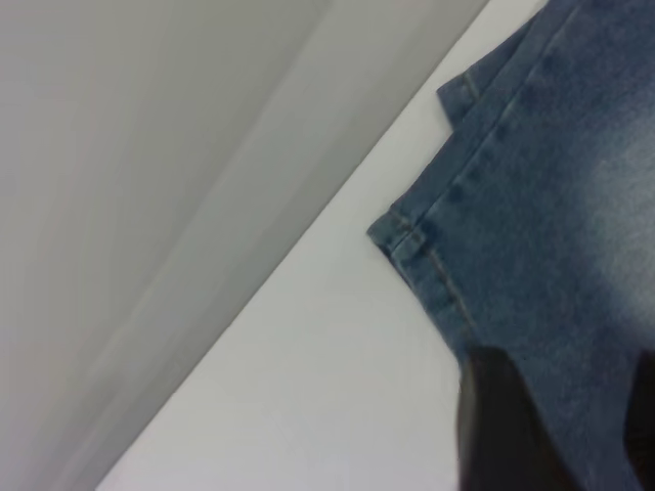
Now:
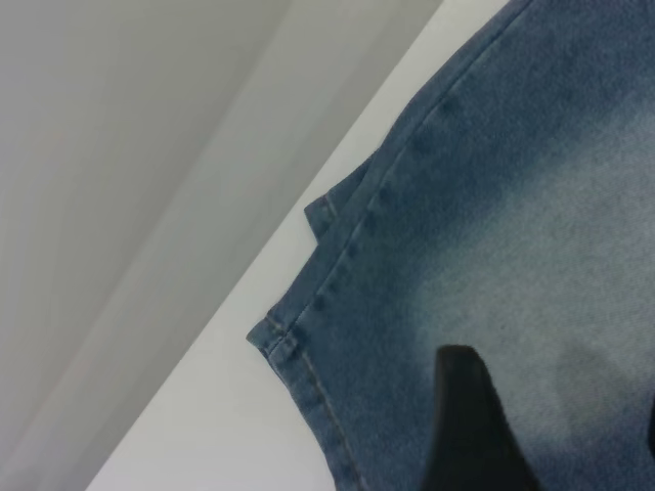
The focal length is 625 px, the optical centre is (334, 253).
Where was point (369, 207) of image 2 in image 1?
[528, 79]
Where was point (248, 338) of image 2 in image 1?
[368, 232]
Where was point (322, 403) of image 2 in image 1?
[455, 303]
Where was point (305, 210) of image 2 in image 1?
[438, 92]
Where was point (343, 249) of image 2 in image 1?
[489, 130]
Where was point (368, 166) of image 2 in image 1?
[527, 32]
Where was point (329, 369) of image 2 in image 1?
[465, 266]
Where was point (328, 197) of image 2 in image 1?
[468, 75]
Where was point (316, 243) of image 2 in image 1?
[451, 130]
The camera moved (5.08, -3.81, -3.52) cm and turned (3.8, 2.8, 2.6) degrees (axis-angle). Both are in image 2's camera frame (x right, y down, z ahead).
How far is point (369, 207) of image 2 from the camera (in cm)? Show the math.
In image 1: (528, 79)
Lens distortion: small
Without the rotation = (528, 79) rotated by (-3.8, -2.8, -2.6) degrees = (485, 117)
Disparity in x = 485 - 369 = 116 px
Pixels from centre = 485 - 334 = 151 px
Depth = (focal length · move right - pixels from centre · move ahead) / disparity = (625 · 5.08 - 151 · (-3.52)) / 116 = (3175 - (-531.52)) / 116 = 3706.52 / 116 = 32.0 cm
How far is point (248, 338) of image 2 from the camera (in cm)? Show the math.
In image 1: (368, 232)
Lens distortion: small
Without the rotation = (368, 232) rotated by (-3.8, -2.8, -2.6) degrees = (337, 273)
Disparity in x = 337 - 248 = 89 px
Pixels from centre = 337 - 334 = 3 px
Depth = (focal length · move right - pixels from centre · move ahead) / disparity = (625 · 5.08 - 3 · (-3.52)) / 89 = (3175 - (-10.56)) / 89 = 3185.56 / 89 = 35.8 cm
